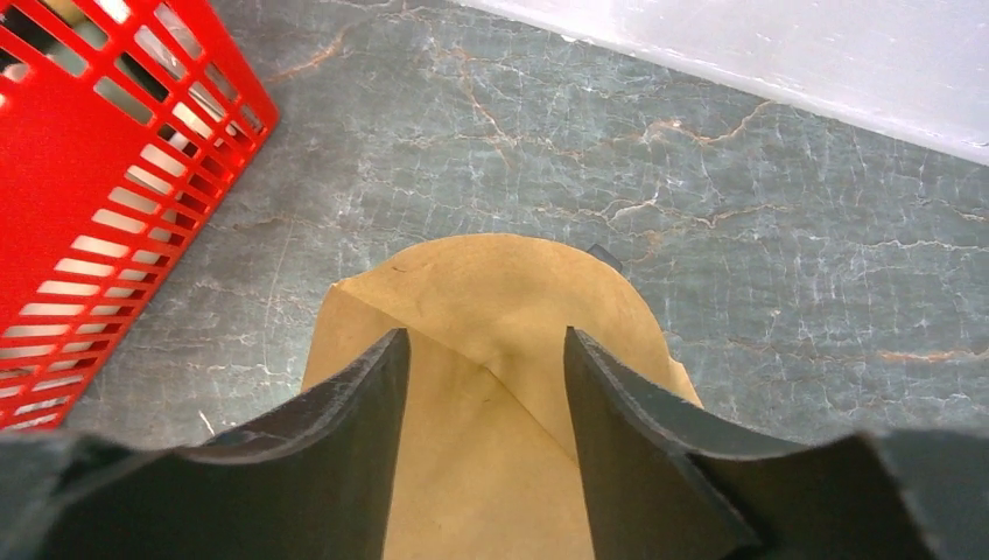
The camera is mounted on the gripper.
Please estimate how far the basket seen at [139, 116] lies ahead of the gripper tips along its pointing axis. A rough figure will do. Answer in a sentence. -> That'd be 16 cm.
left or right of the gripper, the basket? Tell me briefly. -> Going by the photo, left.
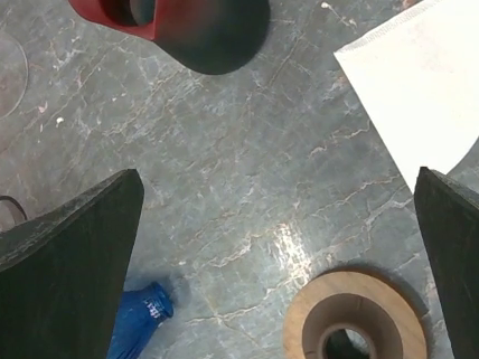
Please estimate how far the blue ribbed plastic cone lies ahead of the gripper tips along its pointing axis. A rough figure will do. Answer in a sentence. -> That'd be 4 cm.
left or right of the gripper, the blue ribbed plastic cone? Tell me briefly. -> Going by the photo, left.
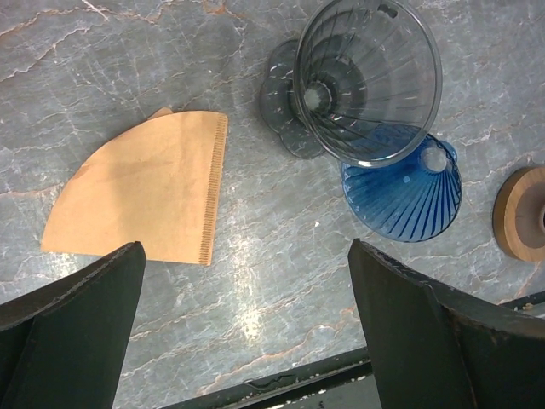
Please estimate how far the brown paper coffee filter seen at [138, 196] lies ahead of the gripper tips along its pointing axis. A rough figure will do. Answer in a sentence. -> That'd be 9 cm.
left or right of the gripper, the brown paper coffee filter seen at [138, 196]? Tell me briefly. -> Going by the photo, left.
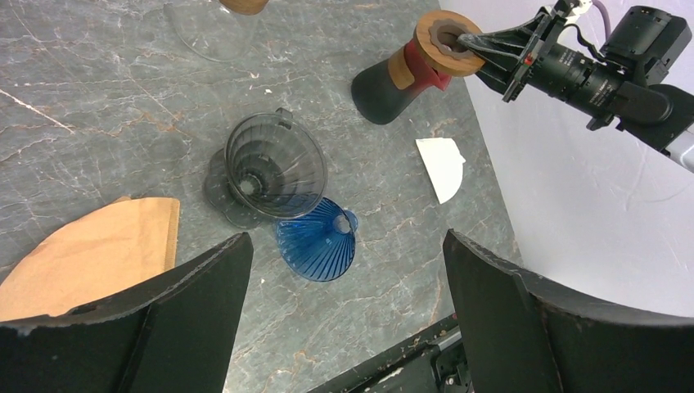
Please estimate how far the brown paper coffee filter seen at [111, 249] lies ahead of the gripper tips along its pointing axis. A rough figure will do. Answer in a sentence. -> That'd be 7 cm.
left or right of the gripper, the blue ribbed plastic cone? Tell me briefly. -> Going by the photo, left.
